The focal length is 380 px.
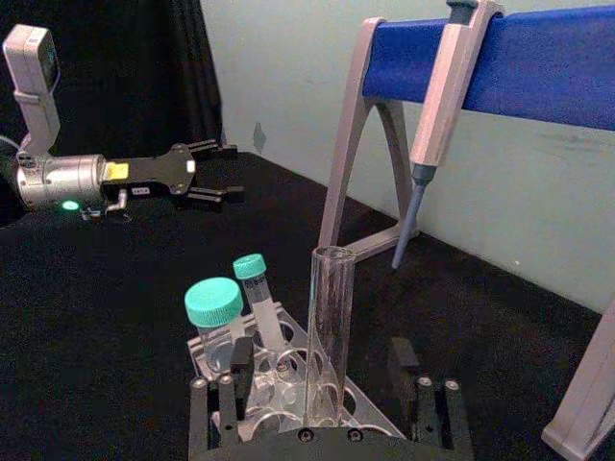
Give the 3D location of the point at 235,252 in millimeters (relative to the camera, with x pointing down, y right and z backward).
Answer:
(29, -95, -520)

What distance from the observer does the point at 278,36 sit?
0.698 m

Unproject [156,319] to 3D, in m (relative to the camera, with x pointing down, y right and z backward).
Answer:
(0.095, -0.160, -0.405)

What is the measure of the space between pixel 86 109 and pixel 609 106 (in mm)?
994

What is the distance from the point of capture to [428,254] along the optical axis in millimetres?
486

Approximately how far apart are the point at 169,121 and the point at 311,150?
1.583 ft

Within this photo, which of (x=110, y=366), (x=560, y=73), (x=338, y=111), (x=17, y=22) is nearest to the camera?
(x=560, y=73)

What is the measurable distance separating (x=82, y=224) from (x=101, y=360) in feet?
1.176

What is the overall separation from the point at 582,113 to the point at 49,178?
460mm

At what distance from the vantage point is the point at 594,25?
224 millimetres

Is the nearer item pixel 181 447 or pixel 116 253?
pixel 181 447

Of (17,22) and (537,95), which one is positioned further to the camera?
(17,22)

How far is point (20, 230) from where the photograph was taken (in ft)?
2.051

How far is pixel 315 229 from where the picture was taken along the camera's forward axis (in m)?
0.570

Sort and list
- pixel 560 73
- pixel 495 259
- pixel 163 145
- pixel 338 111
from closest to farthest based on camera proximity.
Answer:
pixel 560 73
pixel 495 259
pixel 338 111
pixel 163 145

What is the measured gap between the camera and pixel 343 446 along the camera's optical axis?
9.8 cm

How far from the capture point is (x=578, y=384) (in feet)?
0.788

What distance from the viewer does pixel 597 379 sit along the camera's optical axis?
0.232 m

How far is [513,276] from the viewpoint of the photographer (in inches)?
16.98

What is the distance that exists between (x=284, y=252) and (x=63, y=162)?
275 mm

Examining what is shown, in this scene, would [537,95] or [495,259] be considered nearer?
[537,95]

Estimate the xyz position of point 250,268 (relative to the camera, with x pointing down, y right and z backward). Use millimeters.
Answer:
(26, -37, -257)

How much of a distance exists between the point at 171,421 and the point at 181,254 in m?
0.269
